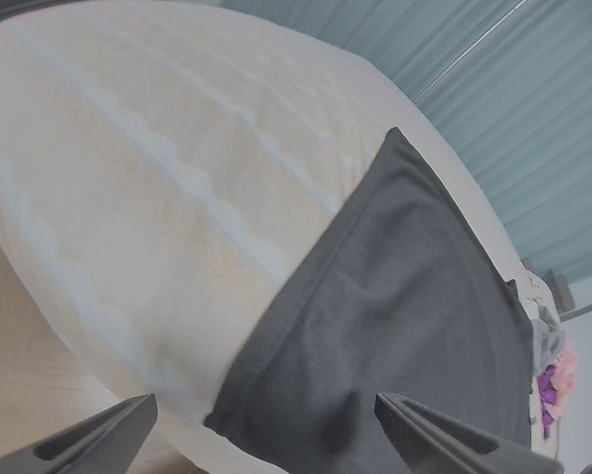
Of the spot at pixel (x=149, y=168) and the spot at pixel (x=217, y=426), nearest the camera position is the spot at pixel (x=217, y=426).
Measured in 3D, the distance from the spot at pixel (x=149, y=168) to the spot at pixel (x=440, y=362) is 24.3 centimeters.
Looking through the camera, the spot at pixel (x=440, y=362) is about 16.5 centimeters away.
